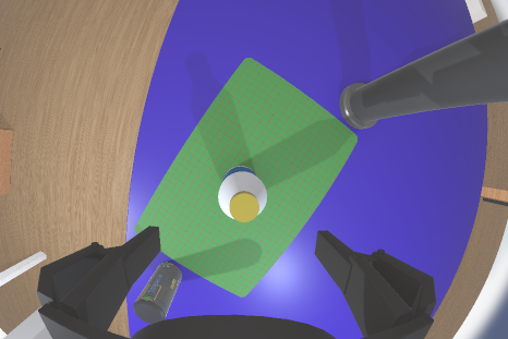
| lateral and vertical end effector move to the can seen at (158,293) | Left 12.6 cm, then down 15.9 cm |
| jaws-to-bottle seen at (242,201) translation | Right 0.4 cm, then up 1.3 cm, then forward 7.4 cm |
| pixel (176,82) L/R of the gripper | Left |
| TCP lateral offset to pixel (385,166) | Right 30.6 cm |
| TCP correction for pixel (250,33) | Right 2.1 cm, then up 29.0 cm |
